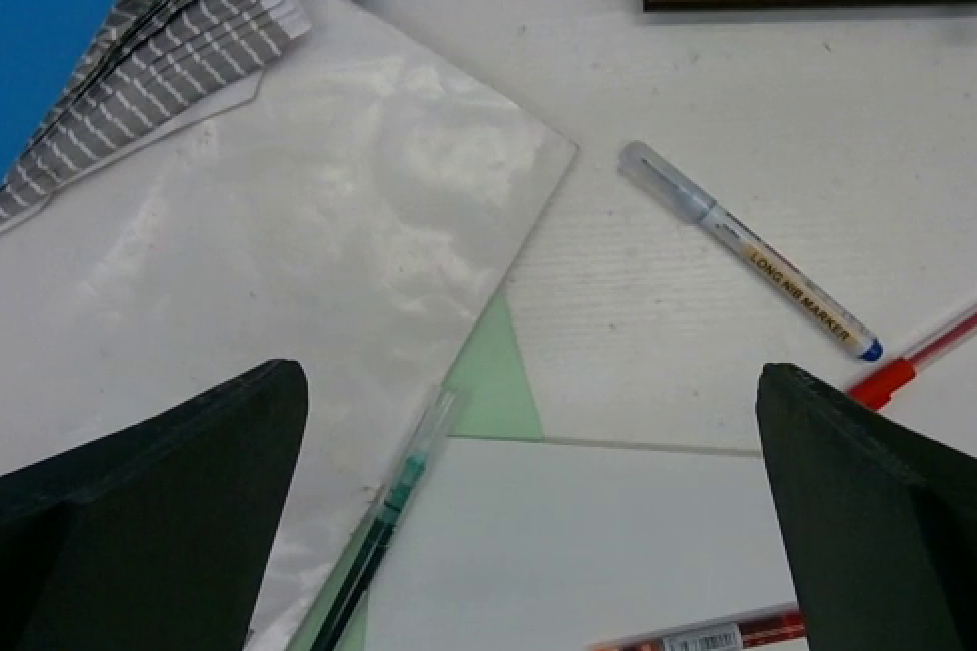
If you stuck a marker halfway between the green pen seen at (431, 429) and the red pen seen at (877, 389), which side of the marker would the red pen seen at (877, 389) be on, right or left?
right
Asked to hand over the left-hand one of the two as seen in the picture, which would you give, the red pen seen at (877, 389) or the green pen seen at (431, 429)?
the green pen
